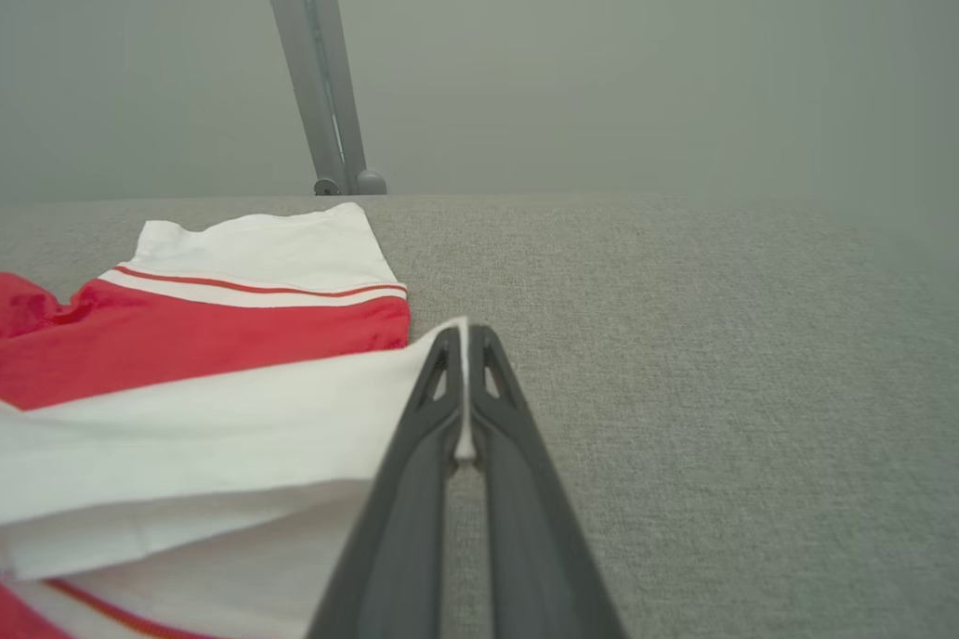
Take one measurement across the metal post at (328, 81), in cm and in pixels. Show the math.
Actual size ≈ 7.2 cm
Endpoints: (292, 90), (350, 76)
Apparent size = √((350 - 292)² + (90 - 76)²) = 60 px
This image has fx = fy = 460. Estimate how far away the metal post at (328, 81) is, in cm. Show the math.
Depth = focal length · actual size / apparent size = 460 · 7.2 / 60 = 55.2 cm
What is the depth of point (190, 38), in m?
0.51
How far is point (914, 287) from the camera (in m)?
0.24
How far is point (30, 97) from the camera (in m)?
0.56
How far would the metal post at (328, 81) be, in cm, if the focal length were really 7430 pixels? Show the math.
Depth = focal length · actual size / apparent size = 7430 · 7.2 / 60 = 891.6 cm
